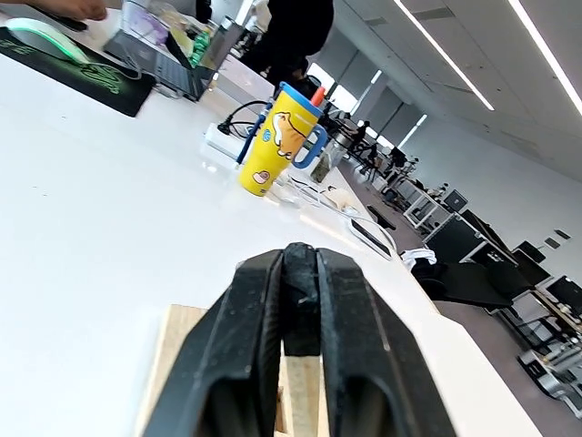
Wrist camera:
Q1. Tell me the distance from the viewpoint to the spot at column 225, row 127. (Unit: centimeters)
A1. around 68.4 centimeters

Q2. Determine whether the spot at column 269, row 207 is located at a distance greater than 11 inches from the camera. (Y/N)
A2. Y

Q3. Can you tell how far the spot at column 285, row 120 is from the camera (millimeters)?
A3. around 507 millimeters

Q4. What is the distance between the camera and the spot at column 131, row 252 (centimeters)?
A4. around 28.1 centimeters

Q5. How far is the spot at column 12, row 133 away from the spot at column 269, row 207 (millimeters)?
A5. around 381 millimeters

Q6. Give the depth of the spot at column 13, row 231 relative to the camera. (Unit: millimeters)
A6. around 226 millimeters

